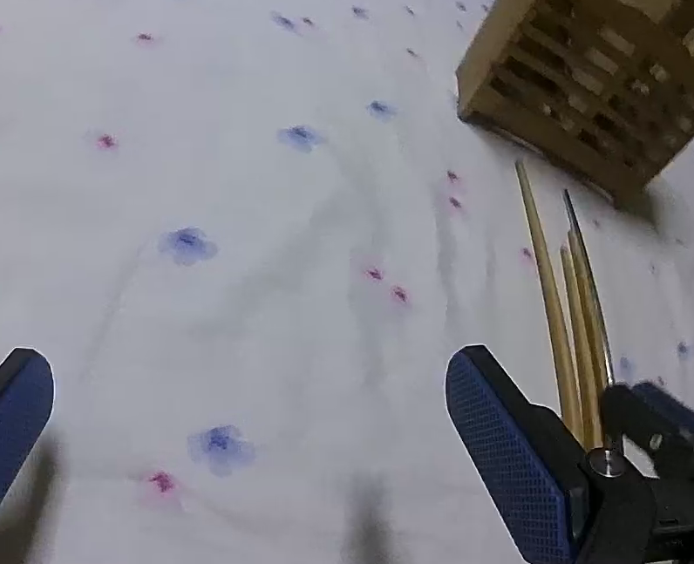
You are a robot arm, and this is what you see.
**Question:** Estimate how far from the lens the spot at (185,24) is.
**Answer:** approximately 24.2 centimeters

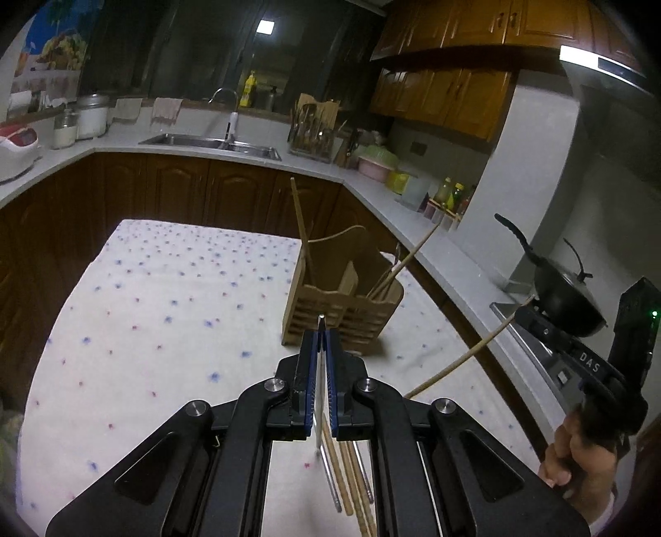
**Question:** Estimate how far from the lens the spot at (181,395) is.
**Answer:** approximately 25.0 centimeters

